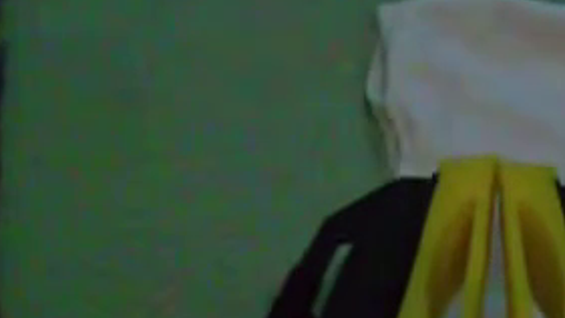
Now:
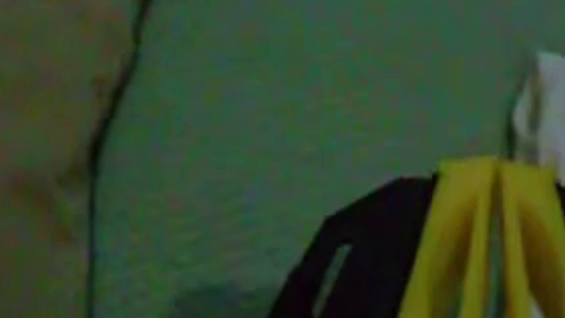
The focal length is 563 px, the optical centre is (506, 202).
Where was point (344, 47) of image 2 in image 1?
[179, 75]
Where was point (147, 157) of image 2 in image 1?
[30, 253]
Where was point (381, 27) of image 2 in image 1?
[211, 40]
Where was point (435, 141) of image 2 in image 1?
[286, 140]
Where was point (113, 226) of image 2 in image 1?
out of view
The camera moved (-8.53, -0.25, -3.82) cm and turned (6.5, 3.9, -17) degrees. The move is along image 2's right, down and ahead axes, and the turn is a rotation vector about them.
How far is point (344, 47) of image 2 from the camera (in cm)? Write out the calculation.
Same point in image 1: (179, 75)
Lens distortion: too large to triangulate
Depth by eye ≈ 32.3 cm
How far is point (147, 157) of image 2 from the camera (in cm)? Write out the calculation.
Same point in image 1: (30, 253)
Lens distortion: too large to triangulate
Depth by eye ≈ 25.9 cm
